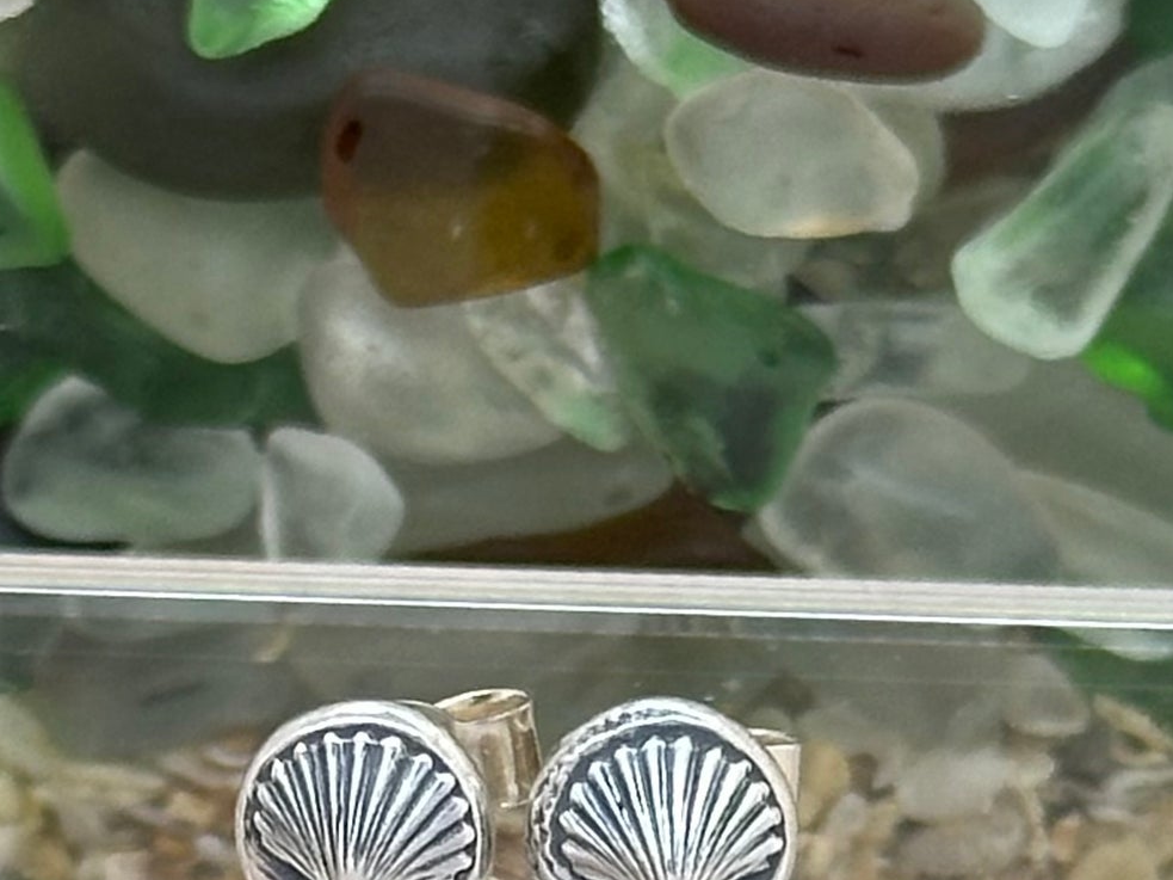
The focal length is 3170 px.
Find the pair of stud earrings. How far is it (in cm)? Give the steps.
Position in the image: (475, 763)
Opposite edges: (236, 820), (795, 825)
Span in pixels = √((795 - 236)² + (825 - 820)²) = 559 px
True span ≈ 1.7 cm
Distance = focal length × true span / span in pixels = 3170 × 1.7 / 559 = 9.6 cm
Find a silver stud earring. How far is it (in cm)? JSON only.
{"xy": [382, 819], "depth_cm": 9.3}
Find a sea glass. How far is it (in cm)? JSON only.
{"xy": [709, 371], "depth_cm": 9.5}
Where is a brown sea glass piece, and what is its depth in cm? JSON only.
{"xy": [456, 191], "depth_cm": 9.2}
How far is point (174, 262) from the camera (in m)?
0.095
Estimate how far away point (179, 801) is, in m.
0.105
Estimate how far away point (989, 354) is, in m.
0.095
